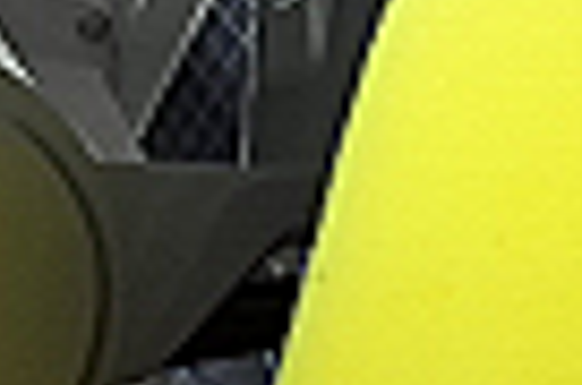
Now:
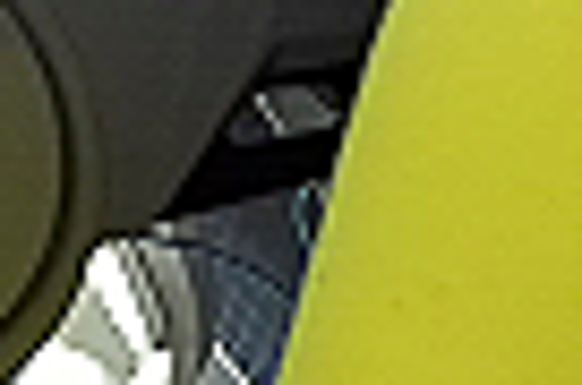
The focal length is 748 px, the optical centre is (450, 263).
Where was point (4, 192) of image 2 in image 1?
[39, 364]
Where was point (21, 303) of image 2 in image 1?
out of view
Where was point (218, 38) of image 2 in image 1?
[240, 224]
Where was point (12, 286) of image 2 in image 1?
out of view
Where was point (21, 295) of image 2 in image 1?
out of view
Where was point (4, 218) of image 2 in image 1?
out of view
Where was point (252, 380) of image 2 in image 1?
out of view
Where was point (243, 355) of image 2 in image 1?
out of view
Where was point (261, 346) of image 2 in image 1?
out of view
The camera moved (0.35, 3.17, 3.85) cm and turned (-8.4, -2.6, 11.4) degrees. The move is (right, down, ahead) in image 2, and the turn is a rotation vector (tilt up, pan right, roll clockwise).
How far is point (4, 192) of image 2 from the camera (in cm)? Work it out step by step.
In image 1: (39, 364)
Lens distortion: small
Corrected for the turn = (39, 364) rotated by (8.4, 2.6, -11.4) degrees = (104, 326)
Disparity in y = 326 - 192 = 134 px
Pixels from centre = 326 - 263 = 63 px
Depth = (focal length * move down - pixels from centre * move ahead) / disparity = (748 * 3.17 - 63 * 3.85) / 134 = (2371.16 - 242.55) / 134 = 2128.61 / 134 = 15.9 cm
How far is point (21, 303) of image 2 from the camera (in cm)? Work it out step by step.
In image 1: out of view, so can't triangulate
Depth ~ 16.3 cm
